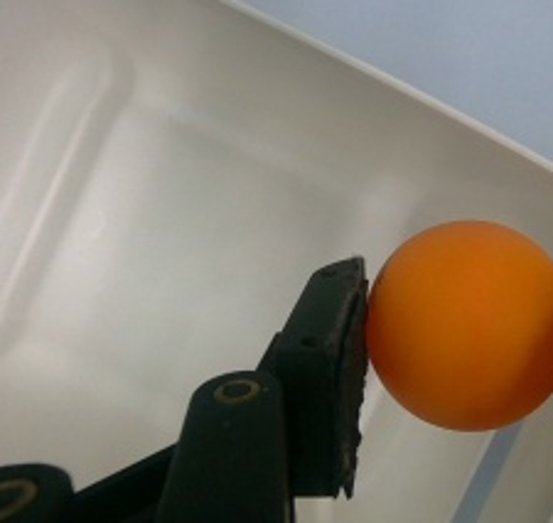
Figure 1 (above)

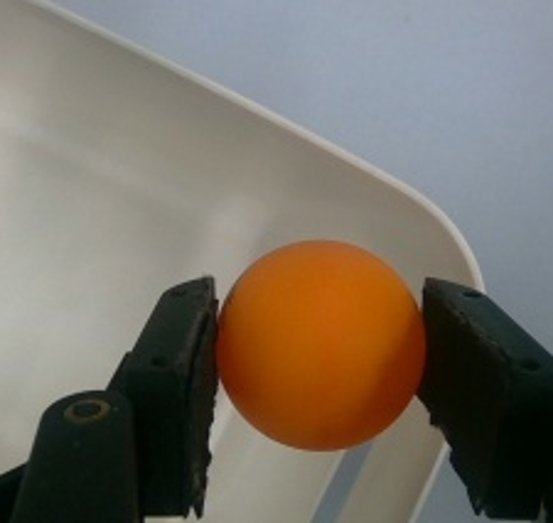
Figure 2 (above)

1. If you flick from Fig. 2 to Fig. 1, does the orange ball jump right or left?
right
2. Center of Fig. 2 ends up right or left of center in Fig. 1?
right
